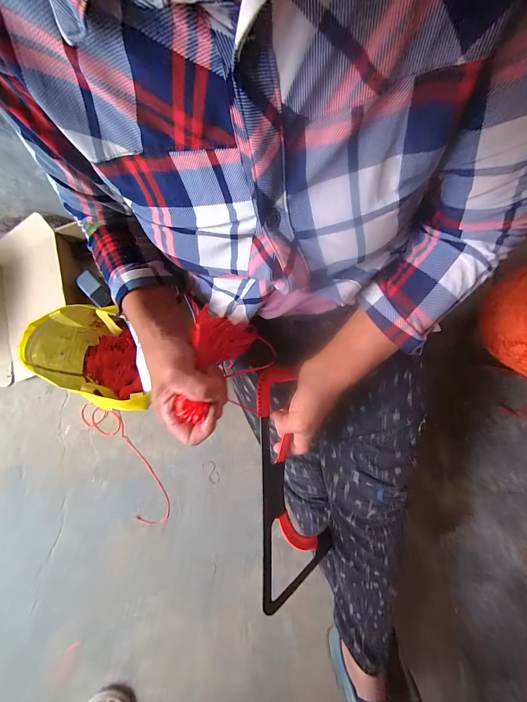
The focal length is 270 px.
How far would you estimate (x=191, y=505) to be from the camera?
0.69m

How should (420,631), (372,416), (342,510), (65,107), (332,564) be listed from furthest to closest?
1. (420,631)
2. (332,564)
3. (342,510)
4. (372,416)
5. (65,107)

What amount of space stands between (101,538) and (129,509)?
0.292 feet

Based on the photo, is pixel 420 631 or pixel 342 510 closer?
pixel 342 510

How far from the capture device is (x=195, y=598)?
646 millimetres

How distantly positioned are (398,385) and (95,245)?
0.44 m

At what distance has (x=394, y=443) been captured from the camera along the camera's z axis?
0.39 m

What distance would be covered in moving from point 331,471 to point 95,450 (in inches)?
25.92

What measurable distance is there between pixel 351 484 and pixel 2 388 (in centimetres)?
97.6

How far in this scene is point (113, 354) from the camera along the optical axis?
68.2cm

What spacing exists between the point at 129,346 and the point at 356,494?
0.60 m

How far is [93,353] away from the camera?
27.70 inches

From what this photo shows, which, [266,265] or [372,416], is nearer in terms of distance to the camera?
[266,265]

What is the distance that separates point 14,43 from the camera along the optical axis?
0.16m

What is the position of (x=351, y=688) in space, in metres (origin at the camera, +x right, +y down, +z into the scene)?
(0.158, 0.605, 0.479)

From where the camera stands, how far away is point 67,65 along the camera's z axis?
0.17 m

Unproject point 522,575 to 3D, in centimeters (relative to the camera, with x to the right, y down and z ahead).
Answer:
(62.9, 54.6, 65.0)

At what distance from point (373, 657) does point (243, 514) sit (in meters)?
0.34

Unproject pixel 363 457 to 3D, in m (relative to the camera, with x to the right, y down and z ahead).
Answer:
(0.148, 0.158, 0.396)

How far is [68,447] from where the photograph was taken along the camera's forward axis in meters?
0.74

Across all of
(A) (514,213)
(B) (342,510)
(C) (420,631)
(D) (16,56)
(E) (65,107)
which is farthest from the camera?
(C) (420,631)

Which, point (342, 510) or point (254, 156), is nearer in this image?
point (254, 156)

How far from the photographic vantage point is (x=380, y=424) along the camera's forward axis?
387 mm
